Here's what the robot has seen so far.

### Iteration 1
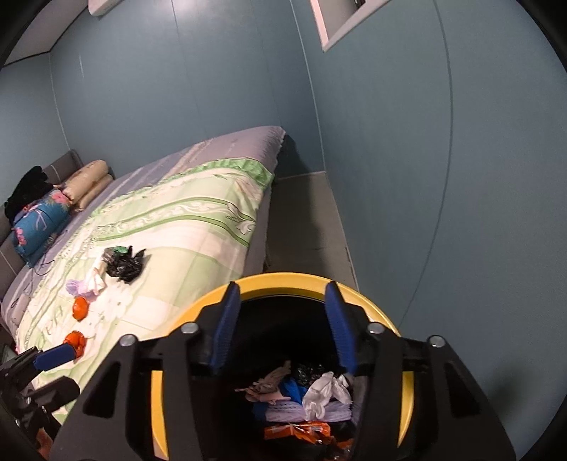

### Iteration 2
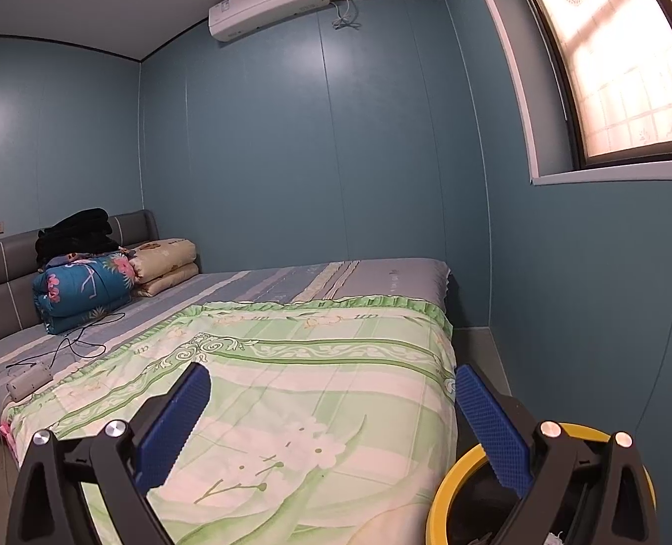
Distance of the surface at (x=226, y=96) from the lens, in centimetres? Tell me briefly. 187.8 cm, roughly.
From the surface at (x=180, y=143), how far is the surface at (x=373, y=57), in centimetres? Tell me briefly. It's about 162.0 cm.
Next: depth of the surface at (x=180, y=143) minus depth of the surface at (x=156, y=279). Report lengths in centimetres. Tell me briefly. Around 30.1 cm deeper.
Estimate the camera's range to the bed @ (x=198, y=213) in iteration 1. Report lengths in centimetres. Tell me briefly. I'd say 48.7 cm.
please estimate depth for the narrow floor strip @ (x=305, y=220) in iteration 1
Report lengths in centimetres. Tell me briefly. Close to 126.0 cm.
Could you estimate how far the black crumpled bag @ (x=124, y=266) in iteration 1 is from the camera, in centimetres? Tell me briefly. Depth: 35.6 cm.
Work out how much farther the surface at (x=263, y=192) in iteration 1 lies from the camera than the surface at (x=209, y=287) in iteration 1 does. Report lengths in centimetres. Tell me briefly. 37.9 cm, approximately.
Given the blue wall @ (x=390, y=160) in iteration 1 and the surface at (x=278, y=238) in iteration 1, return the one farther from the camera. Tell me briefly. That's the surface at (x=278, y=238) in iteration 1.
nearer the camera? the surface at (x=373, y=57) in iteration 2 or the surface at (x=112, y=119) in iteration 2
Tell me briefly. The surface at (x=373, y=57) in iteration 2 is the nearer one.
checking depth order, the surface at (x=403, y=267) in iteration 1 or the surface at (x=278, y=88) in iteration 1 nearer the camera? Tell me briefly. The surface at (x=403, y=267) in iteration 1, by the look of it.
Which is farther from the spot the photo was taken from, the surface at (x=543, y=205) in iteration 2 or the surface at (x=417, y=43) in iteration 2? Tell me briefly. Farther: the surface at (x=417, y=43) in iteration 2
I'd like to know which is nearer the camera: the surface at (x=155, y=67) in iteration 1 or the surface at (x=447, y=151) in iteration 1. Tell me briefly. The surface at (x=447, y=151) in iteration 1 sits closer.
